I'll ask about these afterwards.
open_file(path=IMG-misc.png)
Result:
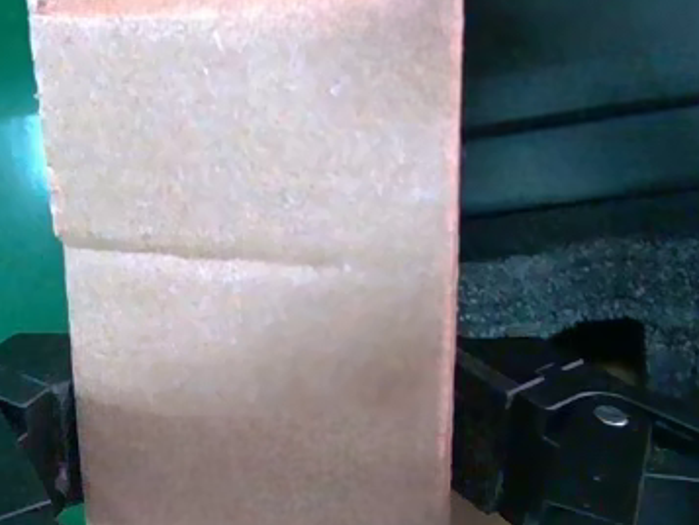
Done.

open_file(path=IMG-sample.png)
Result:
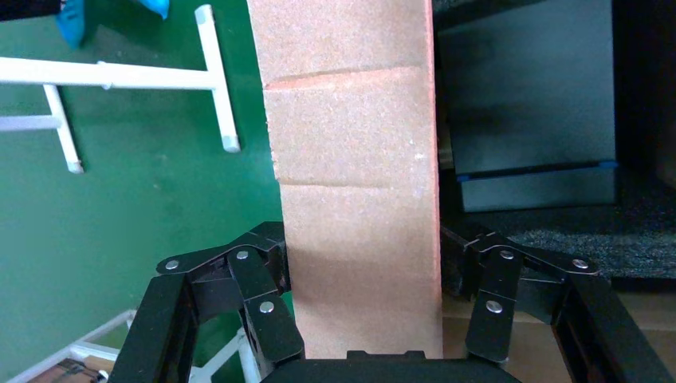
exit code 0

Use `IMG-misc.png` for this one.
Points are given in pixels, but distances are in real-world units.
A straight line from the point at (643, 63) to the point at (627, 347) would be 146 millimeters long.
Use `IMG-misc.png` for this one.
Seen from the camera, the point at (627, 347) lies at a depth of 459 millimeters.
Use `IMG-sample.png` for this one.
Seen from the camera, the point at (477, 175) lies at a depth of 436 millimeters.
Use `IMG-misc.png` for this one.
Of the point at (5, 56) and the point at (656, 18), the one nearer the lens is the point at (656, 18).
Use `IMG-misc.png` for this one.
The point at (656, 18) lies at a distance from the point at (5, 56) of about 1022 millimeters.
